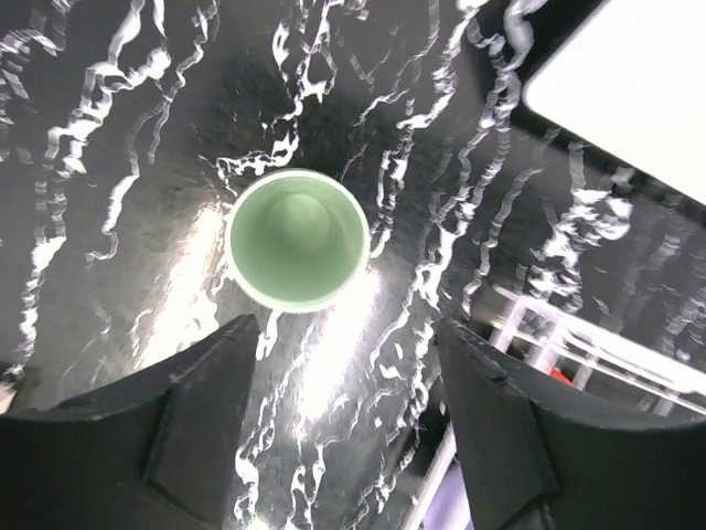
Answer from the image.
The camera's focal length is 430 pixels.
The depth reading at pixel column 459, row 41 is 13 inches.
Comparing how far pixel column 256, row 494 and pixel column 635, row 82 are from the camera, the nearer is pixel column 635, row 82.
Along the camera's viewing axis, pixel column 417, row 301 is 14 inches out.
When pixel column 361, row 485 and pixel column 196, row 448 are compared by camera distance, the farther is pixel column 361, row 485.
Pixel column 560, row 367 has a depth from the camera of 15 inches.
